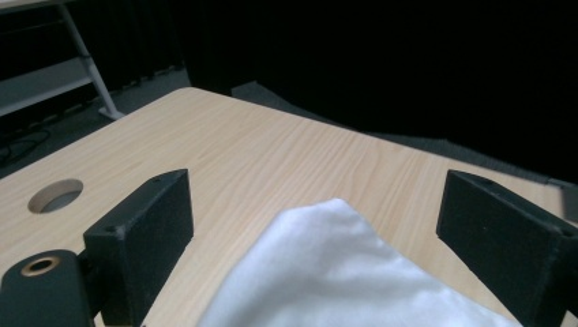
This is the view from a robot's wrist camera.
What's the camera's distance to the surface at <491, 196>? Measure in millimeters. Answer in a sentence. The surface at <491, 196> appears at a camera distance of 78 millimeters.
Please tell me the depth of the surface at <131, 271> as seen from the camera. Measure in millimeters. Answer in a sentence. Relative to the camera, the surface at <131, 271> sits at a depth of 64 millimeters.
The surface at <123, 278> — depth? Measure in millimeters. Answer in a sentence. The picture puts the surface at <123, 278> at a depth of 62 millimeters.
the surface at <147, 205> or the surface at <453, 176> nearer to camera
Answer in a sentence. The surface at <147, 205> and the surface at <453, 176> differ in depth, and the closer of them is the surface at <147, 205>.
